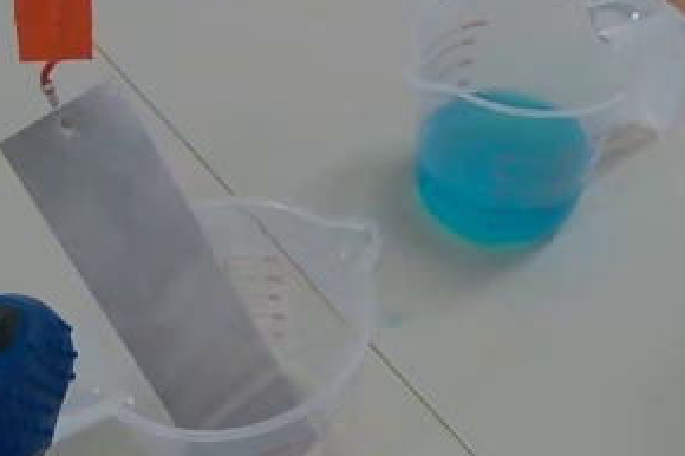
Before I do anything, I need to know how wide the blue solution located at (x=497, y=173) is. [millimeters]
73 mm
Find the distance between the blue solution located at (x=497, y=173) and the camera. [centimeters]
38.3 cm
